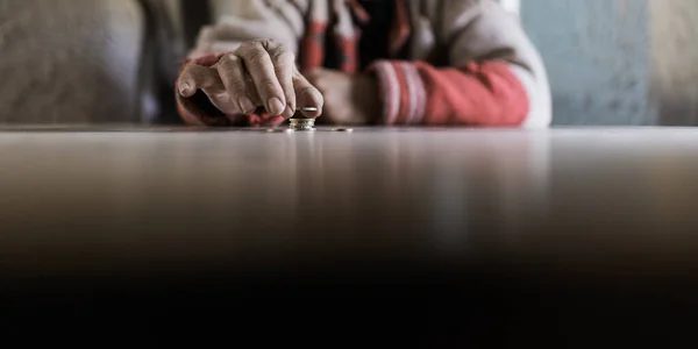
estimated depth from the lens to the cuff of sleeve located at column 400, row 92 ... 1.14 metres
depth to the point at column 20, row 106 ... 1.49 metres
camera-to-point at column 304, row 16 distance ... 1.39 metres
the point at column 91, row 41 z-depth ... 1.51 metres
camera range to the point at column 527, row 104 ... 1.27 metres
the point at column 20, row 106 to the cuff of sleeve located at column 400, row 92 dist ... 0.65 metres
